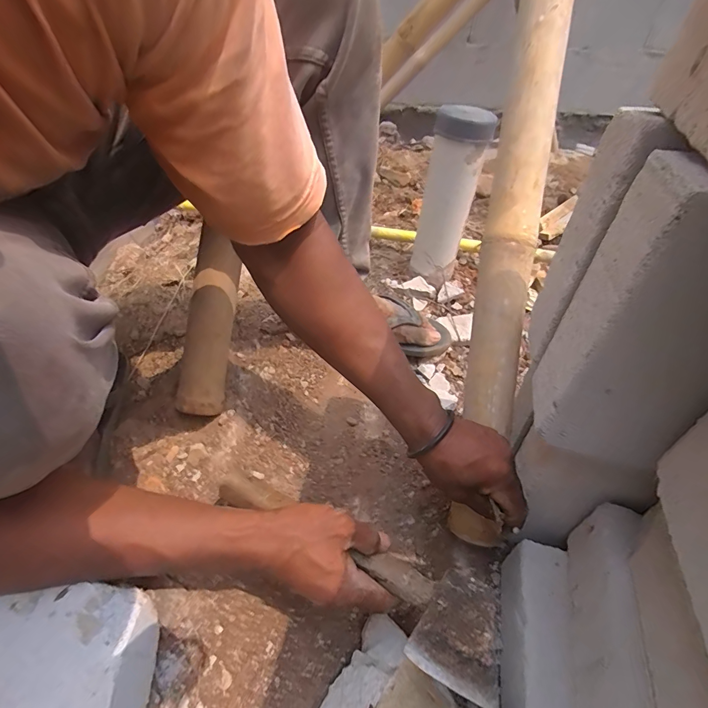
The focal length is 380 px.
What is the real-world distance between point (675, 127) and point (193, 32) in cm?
26.5

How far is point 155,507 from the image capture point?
0.951 ft

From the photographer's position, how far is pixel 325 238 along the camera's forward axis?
1.089 feet

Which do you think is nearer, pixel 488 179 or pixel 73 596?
pixel 73 596

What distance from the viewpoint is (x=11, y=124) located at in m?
0.176

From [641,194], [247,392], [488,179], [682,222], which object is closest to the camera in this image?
[682,222]

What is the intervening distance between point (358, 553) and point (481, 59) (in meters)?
1.587

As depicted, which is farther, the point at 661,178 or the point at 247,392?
the point at 247,392

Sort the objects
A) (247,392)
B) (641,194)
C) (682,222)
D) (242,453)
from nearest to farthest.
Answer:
(682,222) → (641,194) → (242,453) → (247,392)

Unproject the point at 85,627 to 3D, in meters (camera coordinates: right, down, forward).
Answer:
(-0.181, 0.185, 0.254)

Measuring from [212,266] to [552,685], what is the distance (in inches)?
20.64

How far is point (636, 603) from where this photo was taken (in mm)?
265

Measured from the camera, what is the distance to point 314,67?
31.0 centimetres

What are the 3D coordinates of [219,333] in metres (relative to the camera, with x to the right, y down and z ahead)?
(-0.171, -0.026, 0.478)

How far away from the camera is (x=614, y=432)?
0.901ft

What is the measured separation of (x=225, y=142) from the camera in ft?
0.731

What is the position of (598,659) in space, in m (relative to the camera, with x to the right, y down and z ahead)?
(0.177, 0.221, 0.271)

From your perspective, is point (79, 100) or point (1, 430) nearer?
point (1, 430)

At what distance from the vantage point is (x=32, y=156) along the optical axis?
0.200 metres

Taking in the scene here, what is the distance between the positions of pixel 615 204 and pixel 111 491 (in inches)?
16.61

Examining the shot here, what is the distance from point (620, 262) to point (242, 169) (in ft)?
0.786

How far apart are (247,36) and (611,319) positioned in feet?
0.821

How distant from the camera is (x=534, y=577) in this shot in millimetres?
349
